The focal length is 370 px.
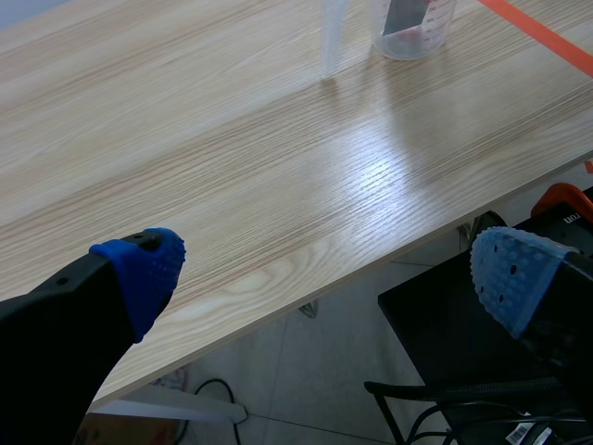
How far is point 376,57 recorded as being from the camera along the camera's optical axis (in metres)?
0.376

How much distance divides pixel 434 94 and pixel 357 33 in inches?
4.86

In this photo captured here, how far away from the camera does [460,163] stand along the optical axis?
0.298 meters

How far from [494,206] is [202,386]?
897 mm

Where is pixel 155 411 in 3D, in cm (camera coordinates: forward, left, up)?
(58.8, 23.6, -29.6)

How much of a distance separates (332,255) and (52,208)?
0.910ft

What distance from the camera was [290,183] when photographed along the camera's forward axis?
1.040 ft

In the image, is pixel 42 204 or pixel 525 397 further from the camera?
pixel 525 397

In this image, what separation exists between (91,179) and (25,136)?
129 mm

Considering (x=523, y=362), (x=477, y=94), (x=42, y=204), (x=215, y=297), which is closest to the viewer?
(x=215, y=297)

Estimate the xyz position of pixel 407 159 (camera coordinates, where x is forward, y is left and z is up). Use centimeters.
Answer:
(30.8, -9.1, 5.9)

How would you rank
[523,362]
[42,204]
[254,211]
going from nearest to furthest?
[254,211] → [42,204] → [523,362]

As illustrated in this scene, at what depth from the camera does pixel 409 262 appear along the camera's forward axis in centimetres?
101.4

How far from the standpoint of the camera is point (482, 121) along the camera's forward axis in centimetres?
31.4

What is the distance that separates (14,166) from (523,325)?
47.9 centimetres

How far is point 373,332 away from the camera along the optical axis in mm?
944

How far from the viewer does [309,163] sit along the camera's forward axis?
32.4 centimetres

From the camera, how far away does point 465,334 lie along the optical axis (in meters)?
0.446

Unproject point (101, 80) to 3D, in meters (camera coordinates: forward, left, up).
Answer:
(0.438, 0.241, 0.182)

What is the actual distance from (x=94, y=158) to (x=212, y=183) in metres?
0.142

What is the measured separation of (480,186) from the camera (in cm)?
28.5

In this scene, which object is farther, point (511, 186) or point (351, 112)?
point (351, 112)
